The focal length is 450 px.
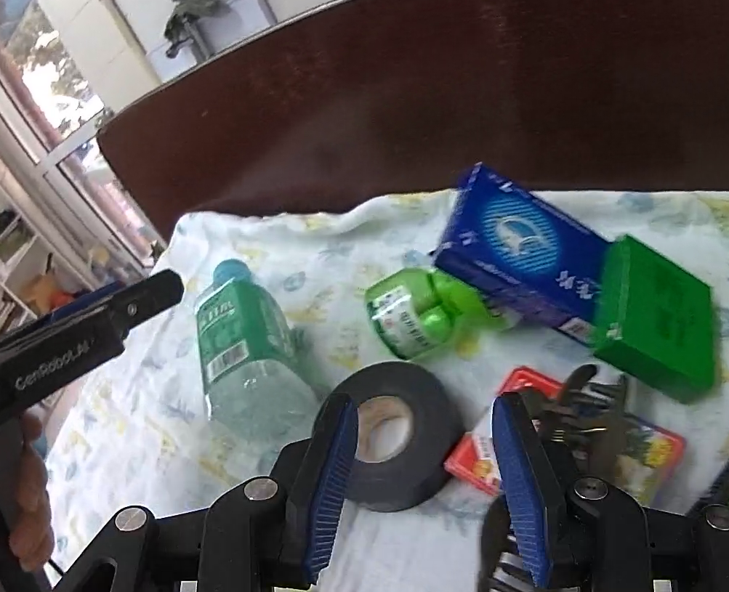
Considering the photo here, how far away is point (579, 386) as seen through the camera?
16.3 cm

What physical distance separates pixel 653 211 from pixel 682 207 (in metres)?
0.018

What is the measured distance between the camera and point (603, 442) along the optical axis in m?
0.115

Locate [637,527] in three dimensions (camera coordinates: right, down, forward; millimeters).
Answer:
(46, 41, 59)

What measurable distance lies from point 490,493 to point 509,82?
0.202 m

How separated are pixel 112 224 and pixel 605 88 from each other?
90.24 inches

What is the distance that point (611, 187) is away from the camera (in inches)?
8.95

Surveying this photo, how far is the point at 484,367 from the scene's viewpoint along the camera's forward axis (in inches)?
8.70

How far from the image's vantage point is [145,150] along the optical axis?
0.391m

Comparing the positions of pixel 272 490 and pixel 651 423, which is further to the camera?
pixel 651 423

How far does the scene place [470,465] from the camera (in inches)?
6.88

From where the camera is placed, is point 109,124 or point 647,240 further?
point 109,124

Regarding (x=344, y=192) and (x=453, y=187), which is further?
(x=344, y=192)

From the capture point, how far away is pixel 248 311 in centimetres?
25.2

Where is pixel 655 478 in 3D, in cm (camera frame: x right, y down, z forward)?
(10.8, 7.1, 13.3)

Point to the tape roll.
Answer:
(393, 431)

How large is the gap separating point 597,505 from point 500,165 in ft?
0.728

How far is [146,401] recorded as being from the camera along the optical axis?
33.3cm
